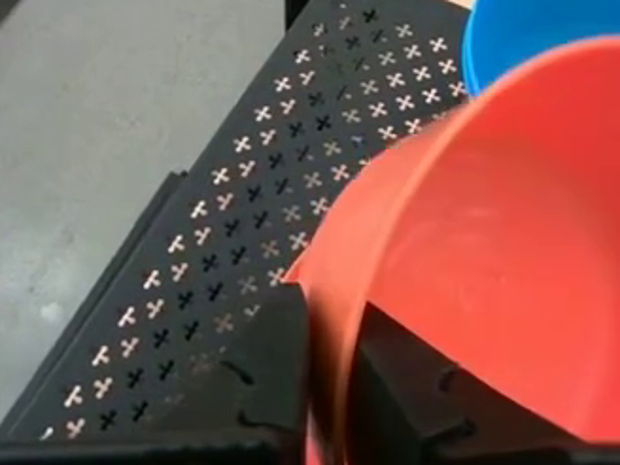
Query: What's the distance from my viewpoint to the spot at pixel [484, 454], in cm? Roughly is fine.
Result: around 5 cm
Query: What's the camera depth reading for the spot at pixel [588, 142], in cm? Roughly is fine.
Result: around 14 cm
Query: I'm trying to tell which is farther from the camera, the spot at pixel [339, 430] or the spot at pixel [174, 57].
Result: the spot at pixel [174, 57]
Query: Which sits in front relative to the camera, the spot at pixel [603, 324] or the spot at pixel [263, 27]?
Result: the spot at pixel [603, 324]
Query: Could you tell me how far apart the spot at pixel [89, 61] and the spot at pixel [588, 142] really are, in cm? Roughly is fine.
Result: around 152 cm
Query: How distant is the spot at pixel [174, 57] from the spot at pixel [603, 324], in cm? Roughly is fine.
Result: around 144 cm
